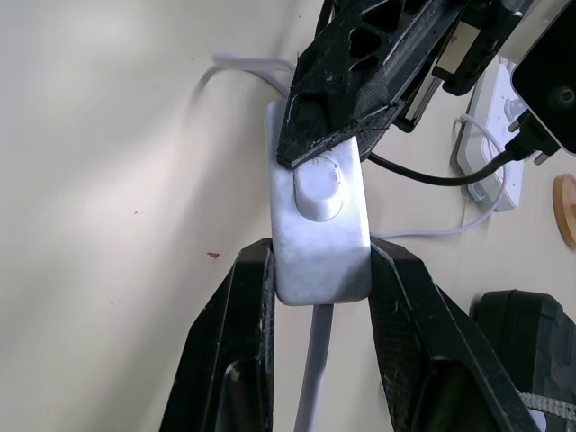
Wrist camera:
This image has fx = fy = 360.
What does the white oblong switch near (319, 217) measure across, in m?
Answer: 0.013 meters.
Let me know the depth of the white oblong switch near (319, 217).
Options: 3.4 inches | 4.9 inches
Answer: 3.4 inches
